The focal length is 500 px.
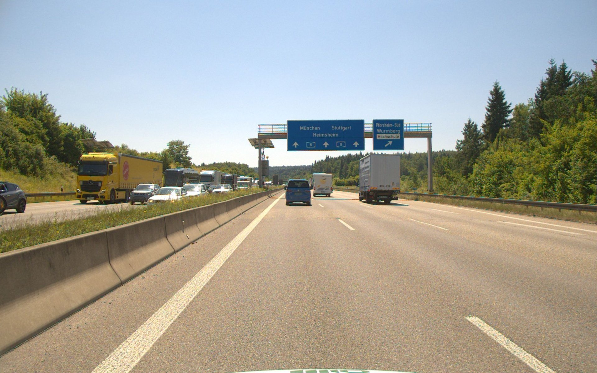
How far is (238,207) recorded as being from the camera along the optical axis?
25285 millimetres

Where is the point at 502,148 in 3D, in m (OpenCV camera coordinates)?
(18.62, -3.17, 46.97)

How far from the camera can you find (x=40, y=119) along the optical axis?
58843 millimetres

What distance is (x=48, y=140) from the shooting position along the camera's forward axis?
5769 centimetres

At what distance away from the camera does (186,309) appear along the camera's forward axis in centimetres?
609

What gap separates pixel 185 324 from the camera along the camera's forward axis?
5.41 metres

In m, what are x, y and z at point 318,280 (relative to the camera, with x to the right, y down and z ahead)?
(0.25, 1.46, 7.95)

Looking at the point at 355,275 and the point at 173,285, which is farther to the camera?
the point at 355,275

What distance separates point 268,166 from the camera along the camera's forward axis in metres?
67.2

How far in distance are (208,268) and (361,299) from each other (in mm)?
3453

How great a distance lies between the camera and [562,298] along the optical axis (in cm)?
678

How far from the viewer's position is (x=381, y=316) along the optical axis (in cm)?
581

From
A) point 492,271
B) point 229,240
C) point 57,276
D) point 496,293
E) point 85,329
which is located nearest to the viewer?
point 85,329

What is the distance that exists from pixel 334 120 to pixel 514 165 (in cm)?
2239

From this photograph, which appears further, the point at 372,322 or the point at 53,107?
the point at 53,107

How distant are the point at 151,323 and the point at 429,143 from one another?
58.1 meters

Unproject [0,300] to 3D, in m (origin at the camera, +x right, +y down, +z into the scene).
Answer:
(-2.81, 1.04, 4.66)

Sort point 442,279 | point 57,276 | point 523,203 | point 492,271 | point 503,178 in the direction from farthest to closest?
point 503,178 > point 523,203 > point 492,271 > point 442,279 > point 57,276

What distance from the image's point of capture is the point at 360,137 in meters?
60.1

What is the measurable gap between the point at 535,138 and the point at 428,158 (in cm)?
1468

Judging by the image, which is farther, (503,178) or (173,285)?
(503,178)

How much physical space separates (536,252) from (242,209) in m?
17.1

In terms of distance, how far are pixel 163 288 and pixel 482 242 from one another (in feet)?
29.1
